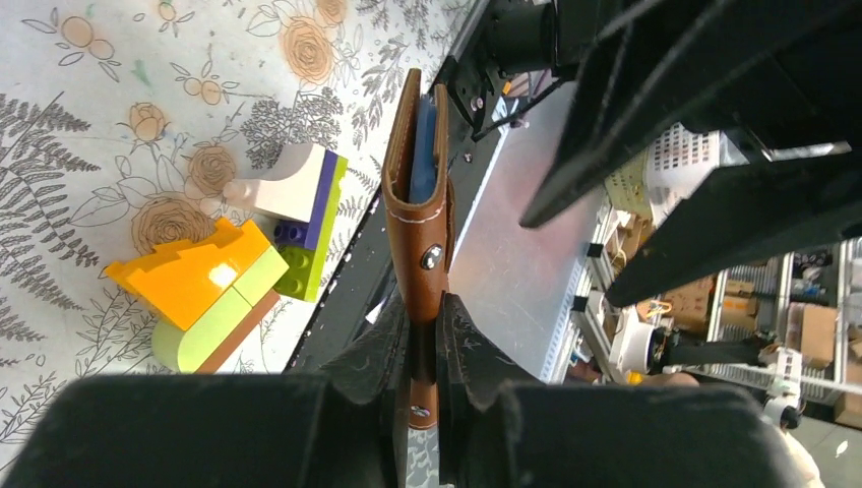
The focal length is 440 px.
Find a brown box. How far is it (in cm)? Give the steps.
Location: (818, 315)
Endpoints: (815, 367), (820, 306)
Size in pixels = √((820 - 815)² + (367 - 306)²) = 61 px
Real size ≈ 45.1 cm
Depth = focal length × real size / size in pixels = 440 × 45.1 / 61 = 325.3 cm
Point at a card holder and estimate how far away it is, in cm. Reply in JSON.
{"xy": [420, 229], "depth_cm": 9.7}
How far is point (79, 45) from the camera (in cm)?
19.6
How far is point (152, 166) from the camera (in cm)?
22.4
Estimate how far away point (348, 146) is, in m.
0.328
